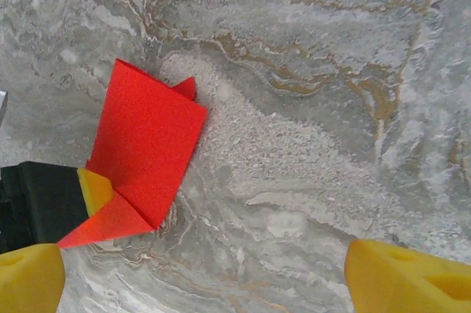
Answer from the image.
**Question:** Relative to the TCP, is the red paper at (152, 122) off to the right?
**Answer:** Nope.

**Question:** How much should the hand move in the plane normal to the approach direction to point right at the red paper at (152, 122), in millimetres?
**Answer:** Left by 37 millimetres, then down by 28 millimetres.

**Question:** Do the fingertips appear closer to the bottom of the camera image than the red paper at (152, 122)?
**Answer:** Yep.

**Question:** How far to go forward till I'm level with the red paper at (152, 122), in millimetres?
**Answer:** Roughly 160 millimetres.

